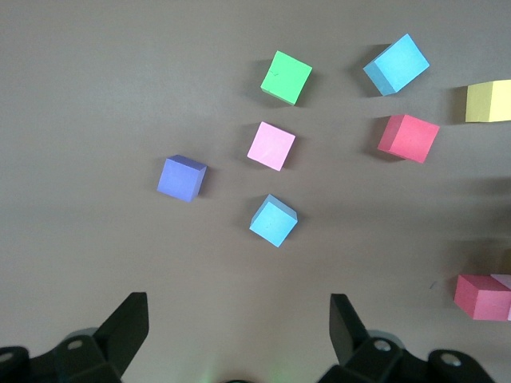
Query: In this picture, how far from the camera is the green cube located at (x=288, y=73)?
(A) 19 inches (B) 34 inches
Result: A
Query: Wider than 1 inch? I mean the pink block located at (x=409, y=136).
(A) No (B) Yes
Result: B
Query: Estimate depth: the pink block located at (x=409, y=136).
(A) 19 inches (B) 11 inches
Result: A
